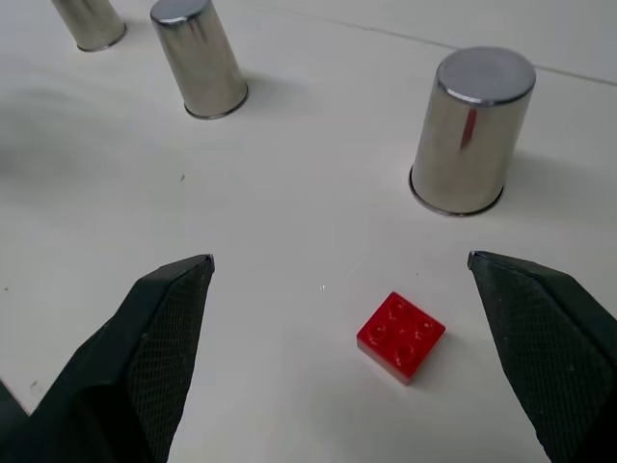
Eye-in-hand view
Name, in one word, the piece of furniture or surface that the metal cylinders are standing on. Table
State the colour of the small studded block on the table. Red
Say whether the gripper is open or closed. Open
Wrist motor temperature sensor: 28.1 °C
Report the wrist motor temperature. 28.1 °C
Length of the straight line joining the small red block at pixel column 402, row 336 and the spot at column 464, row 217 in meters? 0.094 meters
